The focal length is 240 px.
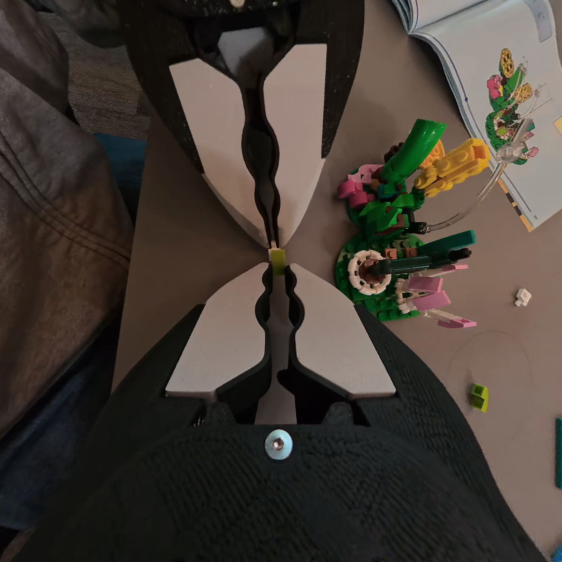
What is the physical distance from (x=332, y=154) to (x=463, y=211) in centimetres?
11.3

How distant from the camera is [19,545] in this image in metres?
0.31

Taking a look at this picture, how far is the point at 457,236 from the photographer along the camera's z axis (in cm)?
13.7

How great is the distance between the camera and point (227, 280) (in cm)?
15.2

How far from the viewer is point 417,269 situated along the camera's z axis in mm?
128

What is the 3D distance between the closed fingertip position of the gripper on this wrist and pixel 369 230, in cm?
6.7

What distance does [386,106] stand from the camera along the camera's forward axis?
0.615 feet

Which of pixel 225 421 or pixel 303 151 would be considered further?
pixel 303 151

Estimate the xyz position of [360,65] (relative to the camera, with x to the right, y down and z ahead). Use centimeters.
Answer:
(6.3, -17.1, 18.7)

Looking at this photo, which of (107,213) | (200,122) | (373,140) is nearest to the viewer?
(200,122)

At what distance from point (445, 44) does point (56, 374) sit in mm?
405

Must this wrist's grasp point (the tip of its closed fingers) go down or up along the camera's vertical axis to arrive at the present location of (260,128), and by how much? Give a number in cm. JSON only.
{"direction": "up", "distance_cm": 9.8}

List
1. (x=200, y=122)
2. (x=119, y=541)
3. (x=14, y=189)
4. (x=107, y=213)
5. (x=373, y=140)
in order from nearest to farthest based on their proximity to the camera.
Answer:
(x=119, y=541) < (x=200, y=122) < (x=14, y=189) < (x=373, y=140) < (x=107, y=213)

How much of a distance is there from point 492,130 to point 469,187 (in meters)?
0.06

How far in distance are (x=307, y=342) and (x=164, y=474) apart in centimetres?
4.9

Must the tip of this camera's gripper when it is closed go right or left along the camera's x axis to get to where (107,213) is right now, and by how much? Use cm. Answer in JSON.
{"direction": "left", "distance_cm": 15.0}

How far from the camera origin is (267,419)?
147 mm

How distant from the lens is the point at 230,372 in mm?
69

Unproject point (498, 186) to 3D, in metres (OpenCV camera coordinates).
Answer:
(0.181, -0.079, 0.197)

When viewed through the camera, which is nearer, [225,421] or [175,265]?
[225,421]

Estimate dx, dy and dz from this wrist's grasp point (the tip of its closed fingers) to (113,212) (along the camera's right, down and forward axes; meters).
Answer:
(-0.148, -0.052, 0.065)

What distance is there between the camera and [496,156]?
10.1 cm

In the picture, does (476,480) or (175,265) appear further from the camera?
(175,265)

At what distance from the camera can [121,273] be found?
209 millimetres

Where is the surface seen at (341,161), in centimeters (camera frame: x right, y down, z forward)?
(4.5, -8.9, 17.5)

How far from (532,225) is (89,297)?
1.220ft

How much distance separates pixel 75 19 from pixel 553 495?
0.46 m
